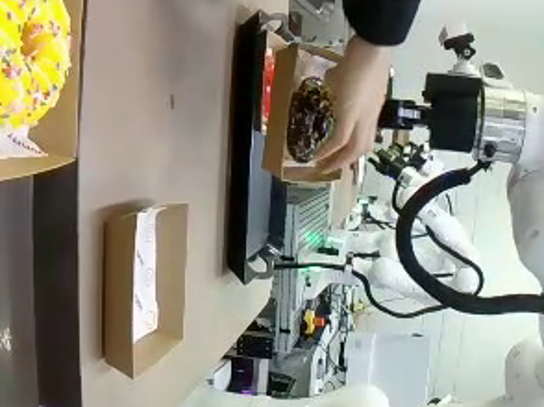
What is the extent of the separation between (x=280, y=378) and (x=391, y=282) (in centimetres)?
80.8

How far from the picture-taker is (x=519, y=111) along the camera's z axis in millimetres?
698

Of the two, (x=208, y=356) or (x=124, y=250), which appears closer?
(x=124, y=250)

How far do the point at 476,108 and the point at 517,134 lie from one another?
0.174 ft

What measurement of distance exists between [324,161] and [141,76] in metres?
0.20

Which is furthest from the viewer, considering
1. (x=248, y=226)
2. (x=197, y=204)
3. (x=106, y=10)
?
(x=248, y=226)

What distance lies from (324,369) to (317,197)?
811mm

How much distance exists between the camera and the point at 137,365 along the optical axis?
1.880ft

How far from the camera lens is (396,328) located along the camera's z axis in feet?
9.52

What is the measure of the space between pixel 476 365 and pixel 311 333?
1937 millimetres

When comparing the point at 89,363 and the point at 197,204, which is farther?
the point at 197,204

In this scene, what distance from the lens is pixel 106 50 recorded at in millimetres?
519

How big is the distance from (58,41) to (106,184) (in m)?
0.19

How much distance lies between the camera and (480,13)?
4439 mm

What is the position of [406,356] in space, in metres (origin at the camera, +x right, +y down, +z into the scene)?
(0.592, 0.666, 2.854)

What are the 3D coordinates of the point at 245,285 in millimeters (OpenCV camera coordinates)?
(-42, 128, 1043)

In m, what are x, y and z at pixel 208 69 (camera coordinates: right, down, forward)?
(-0.075, -0.158, 0.773)

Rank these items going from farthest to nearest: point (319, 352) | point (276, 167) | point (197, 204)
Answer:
point (319, 352) → point (197, 204) → point (276, 167)

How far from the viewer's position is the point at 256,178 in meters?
1.03

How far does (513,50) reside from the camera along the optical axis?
4.61 m

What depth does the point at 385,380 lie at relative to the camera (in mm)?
2877

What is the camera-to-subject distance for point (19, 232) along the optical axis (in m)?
0.41

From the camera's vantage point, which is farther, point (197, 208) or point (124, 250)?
point (197, 208)
